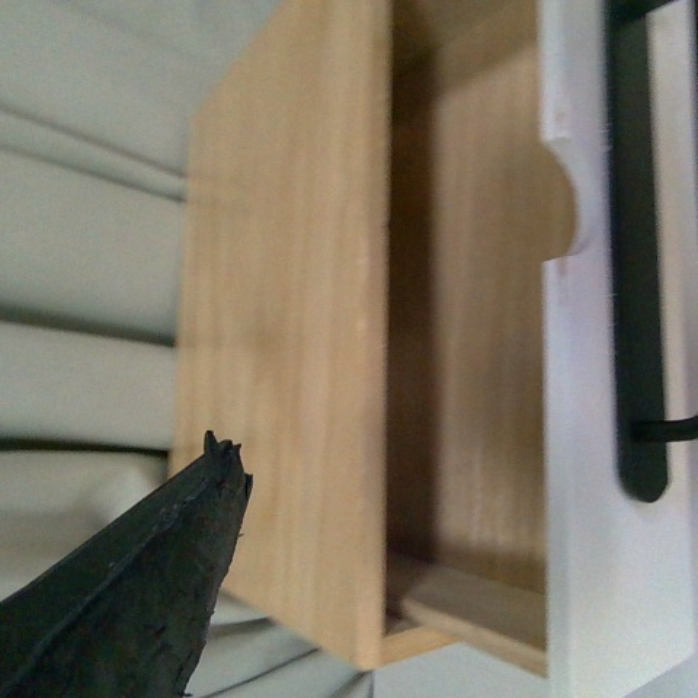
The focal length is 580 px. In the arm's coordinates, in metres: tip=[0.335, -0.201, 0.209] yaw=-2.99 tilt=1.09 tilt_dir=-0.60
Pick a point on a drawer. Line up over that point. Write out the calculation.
Drawer: at (381, 202)
Spot straight below the gripper: (664, 458)
Gap right in the picture ~ -0.133 m
Gap up in the picture ~ 0.105 m
Picture right, in the arm's axes = (cos(yaw), sin(yaw)) = (cos(-2.99), sin(-2.99)) = (-0.989, -0.151)
Picture up, in the arm's axes = (-sin(yaw), cos(yaw)) = (0.151, -0.989)
Move = gap right * picture right + gap up * picture up = -0.133 * (-0.989, -0.151) + 0.105 * (0.151, -0.989) = (0.147, -0.084) m
New position = tip + move = (0.335, -0.201) + (0.147, -0.084) = (0.482, -0.285) m
Length of the move = sqrt(0.147**2 + (-0.084)**2) = 0.169 m
Lined up before moving (within 0.02 m)? 0.169 >= 0.02, so no
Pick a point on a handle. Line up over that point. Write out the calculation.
Handle: at (643, 483)
Spot straight below the gripper: (664, 458)
Gap right in the picture ~ -0.038 m
Gap up in the picture ~ -0.010 m
Picture right, in the arm's axes = (cos(yaw), sin(yaw)) = (cos(-2.99), sin(-2.99)) = (-0.989, -0.151)
Picture up, in the arm's axes = (-sin(yaw), cos(yaw)) = (0.151, -0.989)
Move = gap right * picture right + gap up * picture up = -0.038 * (-0.989, -0.151) + (-0.010) * (0.151, -0.989) = (0.036, 0.016) m
New position = tip + move = (0.335, -0.201) + (0.036, 0.016) = (0.371, -0.185) m
Length of the move = sqrt(0.036**2 + 0.016**2) = 0.039 m
Lined up before moving (within 0.02 m)? 0.039 >= 0.02, so no
